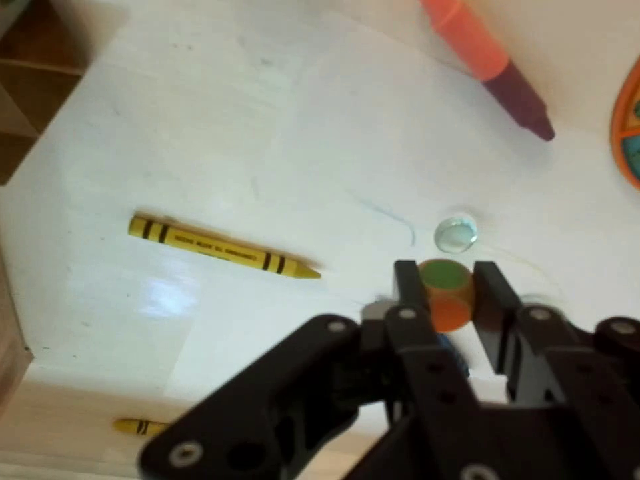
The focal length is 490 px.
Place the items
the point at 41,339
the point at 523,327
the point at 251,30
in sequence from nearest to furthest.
the point at 523,327 < the point at 251,30 < the point at 41,339

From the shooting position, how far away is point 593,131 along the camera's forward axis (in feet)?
0.552

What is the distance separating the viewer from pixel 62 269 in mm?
243

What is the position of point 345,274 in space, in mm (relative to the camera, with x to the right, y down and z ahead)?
(12, 17, 235)

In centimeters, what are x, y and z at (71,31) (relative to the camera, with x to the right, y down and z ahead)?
(-7.6, -6.4, 15.7)

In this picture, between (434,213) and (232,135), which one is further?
(434,213)

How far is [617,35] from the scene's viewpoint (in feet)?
0.472

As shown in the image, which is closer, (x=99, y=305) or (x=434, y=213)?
(x=434, y=213)

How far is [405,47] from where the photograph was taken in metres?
0.152

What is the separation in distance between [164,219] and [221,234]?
24mm

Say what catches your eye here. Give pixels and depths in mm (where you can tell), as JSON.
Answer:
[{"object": "brown block", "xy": [24, 93], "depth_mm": 153}, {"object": "glass bead", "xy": [455, 235]}, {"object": "white countertop", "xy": [217, 147], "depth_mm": 185}, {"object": "yellow wax crayon", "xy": [221, 247], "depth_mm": 219}]

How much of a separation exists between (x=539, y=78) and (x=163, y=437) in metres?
0.149

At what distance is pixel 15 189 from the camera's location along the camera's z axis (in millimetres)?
207

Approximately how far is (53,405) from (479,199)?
1.047 feet

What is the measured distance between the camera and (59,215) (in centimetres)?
21.7

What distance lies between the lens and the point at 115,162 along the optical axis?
0.635ft

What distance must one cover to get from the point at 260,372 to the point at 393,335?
1.33 inches

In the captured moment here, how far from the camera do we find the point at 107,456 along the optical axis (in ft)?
1.135
